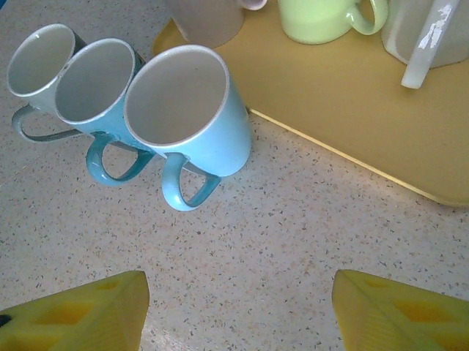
Q1. With the camera held level facing south, which way from centre lies the light blue mug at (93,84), west or east?
A1. East

Q2. If you swept your gaze across the photo from one side edge to the other, which edge, right or left, should you start from to reach the light blue mug as early as possible?
A2. Left

